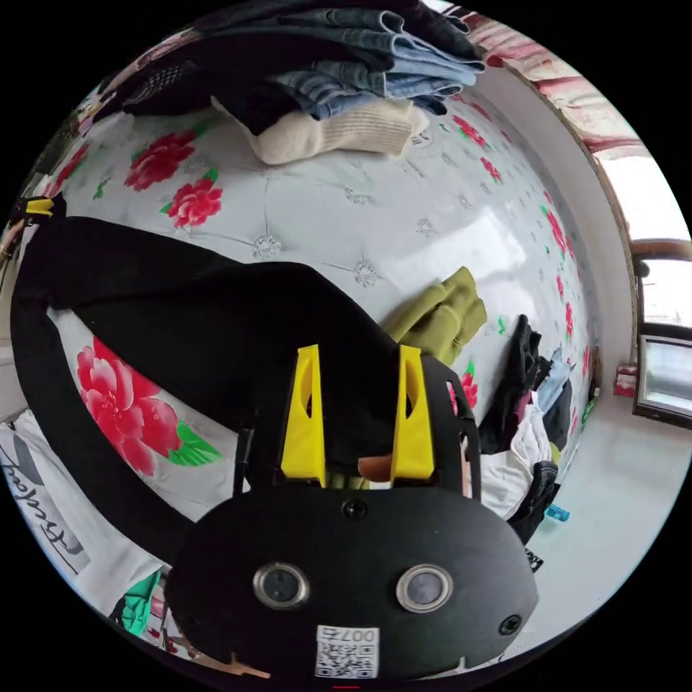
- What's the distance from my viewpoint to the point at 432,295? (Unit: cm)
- About 20.0 cm.
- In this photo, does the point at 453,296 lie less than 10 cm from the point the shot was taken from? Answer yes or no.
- no
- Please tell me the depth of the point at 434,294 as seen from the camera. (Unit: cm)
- 20.0 cm.
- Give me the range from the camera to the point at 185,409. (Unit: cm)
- The camera is 14.9 cm from the point at 185,409.
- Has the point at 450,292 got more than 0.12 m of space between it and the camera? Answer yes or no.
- yes
